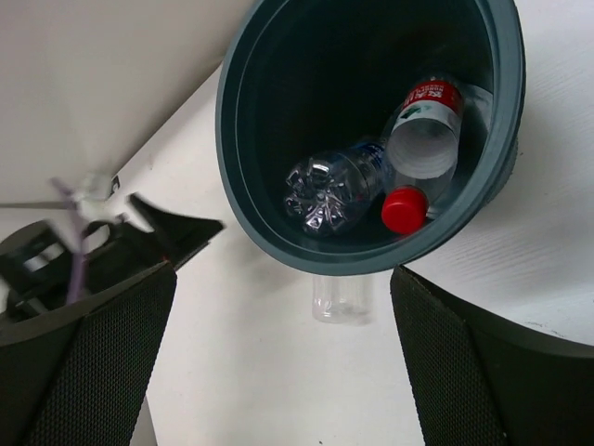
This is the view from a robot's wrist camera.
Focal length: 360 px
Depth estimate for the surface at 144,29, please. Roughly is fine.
About 0.56 m
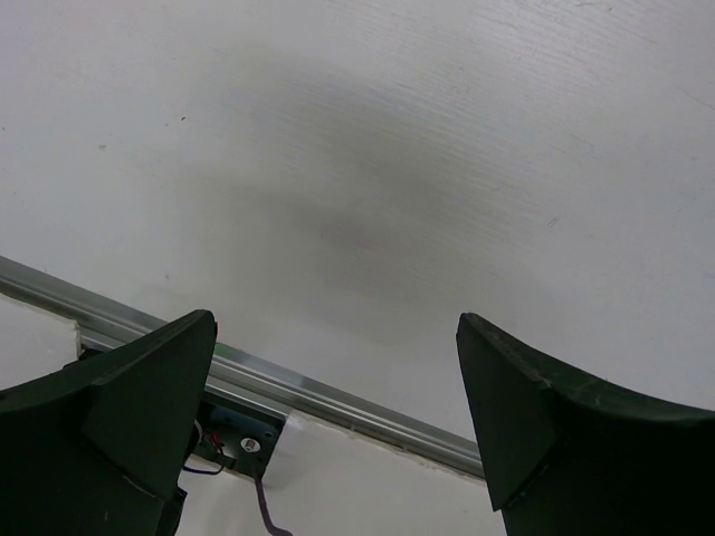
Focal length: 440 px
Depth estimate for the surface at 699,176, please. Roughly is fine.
About 0.24 m
